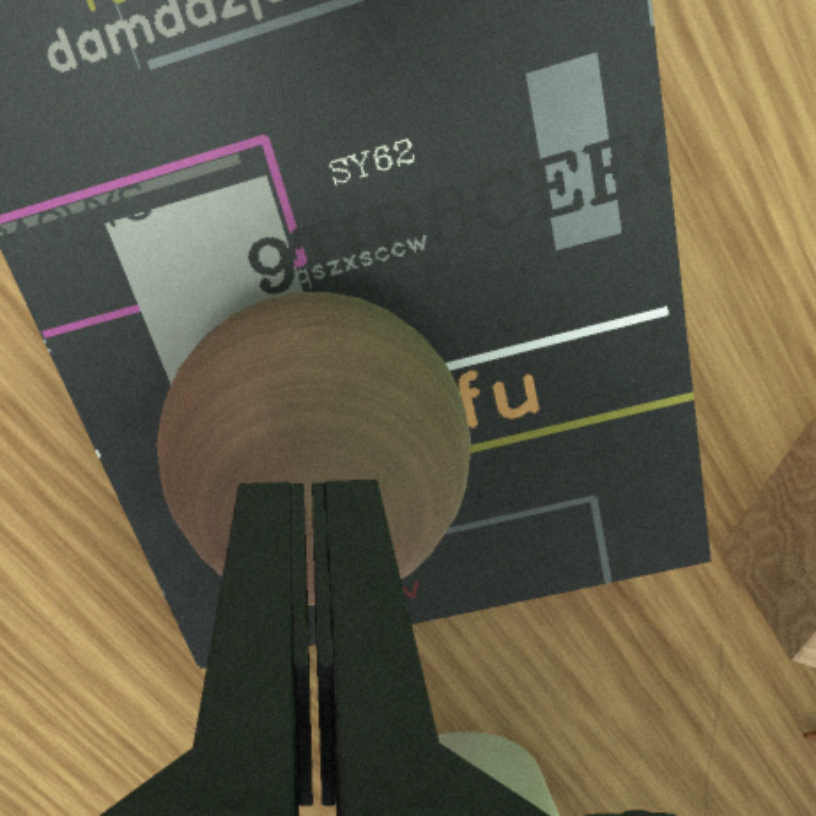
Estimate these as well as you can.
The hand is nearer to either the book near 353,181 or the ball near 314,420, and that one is the ball.
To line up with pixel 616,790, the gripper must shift right.
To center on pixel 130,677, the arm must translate left.
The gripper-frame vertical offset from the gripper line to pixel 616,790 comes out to 7.0 inches down.
